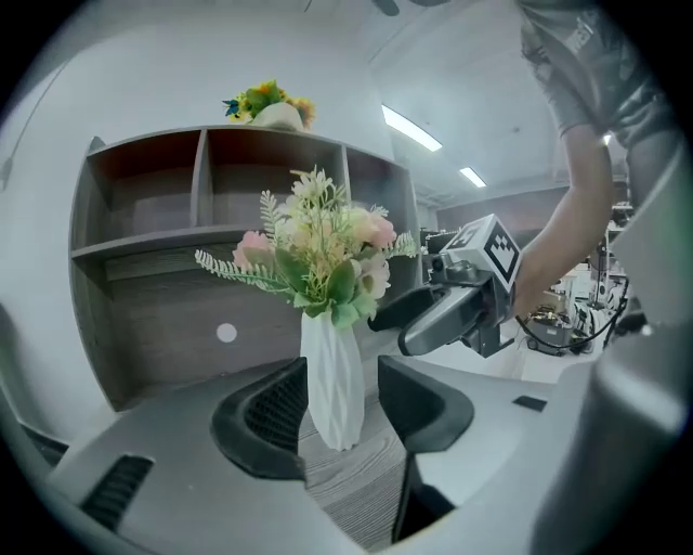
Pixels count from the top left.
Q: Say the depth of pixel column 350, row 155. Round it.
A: 35 centimeters
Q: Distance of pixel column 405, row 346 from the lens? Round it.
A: 13 centimeters
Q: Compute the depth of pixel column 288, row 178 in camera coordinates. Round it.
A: 37 centimeters
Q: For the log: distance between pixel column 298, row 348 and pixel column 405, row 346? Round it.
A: 38 centimeters
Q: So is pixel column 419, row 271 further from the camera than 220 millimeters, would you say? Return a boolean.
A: True
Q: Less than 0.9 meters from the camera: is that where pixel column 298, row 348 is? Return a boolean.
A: True
